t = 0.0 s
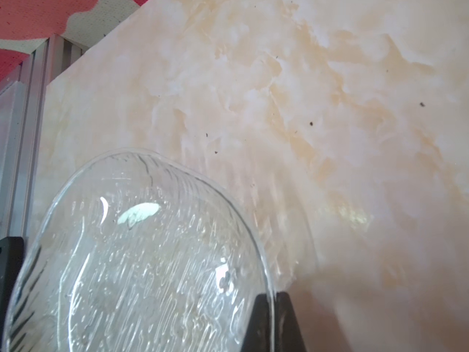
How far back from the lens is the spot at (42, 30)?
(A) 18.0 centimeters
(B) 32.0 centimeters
B
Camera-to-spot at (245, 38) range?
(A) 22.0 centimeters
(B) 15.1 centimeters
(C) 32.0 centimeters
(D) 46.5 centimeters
B
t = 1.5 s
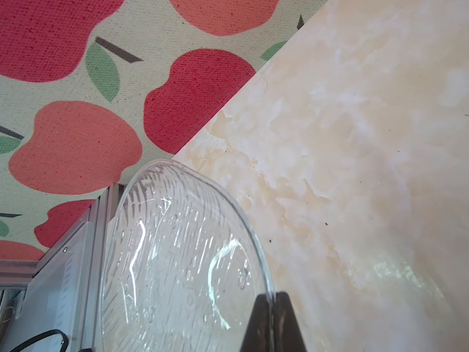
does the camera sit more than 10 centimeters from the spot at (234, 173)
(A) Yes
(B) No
A
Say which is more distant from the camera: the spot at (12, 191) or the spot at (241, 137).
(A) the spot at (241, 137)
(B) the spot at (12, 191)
B
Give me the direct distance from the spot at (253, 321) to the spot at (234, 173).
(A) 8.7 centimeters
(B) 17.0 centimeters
B
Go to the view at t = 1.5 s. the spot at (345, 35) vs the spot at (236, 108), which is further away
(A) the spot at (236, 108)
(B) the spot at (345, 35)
A
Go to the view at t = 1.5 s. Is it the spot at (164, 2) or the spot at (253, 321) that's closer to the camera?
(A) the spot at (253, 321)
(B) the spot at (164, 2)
A
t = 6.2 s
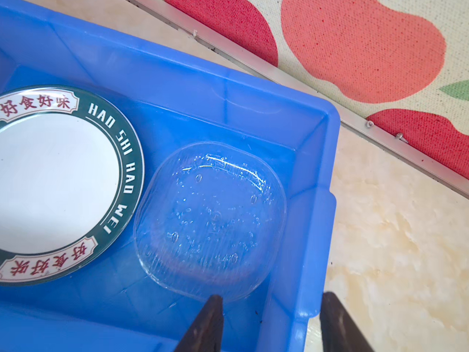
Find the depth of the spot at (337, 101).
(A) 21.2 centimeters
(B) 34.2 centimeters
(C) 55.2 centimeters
B
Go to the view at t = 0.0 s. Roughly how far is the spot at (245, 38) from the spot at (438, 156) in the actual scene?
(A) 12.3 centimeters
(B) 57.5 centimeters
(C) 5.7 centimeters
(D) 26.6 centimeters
A
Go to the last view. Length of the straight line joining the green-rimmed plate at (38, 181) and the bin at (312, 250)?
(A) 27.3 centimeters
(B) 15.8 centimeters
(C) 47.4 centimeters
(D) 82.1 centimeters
A
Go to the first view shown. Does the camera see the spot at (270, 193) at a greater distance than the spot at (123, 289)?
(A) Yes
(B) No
B
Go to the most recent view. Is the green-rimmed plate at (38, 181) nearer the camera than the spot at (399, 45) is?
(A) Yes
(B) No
B
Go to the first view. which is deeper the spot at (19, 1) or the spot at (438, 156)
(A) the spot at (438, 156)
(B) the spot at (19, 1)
B
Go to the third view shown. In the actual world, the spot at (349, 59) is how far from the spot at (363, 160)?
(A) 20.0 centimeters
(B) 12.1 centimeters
B
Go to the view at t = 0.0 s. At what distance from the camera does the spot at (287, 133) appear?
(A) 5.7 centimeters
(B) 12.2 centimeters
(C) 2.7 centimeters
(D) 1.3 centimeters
B
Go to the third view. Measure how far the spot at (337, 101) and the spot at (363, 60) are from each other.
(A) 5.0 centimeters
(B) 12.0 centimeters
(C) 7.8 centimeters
C
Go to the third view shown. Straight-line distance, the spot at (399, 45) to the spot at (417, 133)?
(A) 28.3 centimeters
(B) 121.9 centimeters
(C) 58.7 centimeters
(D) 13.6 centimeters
D
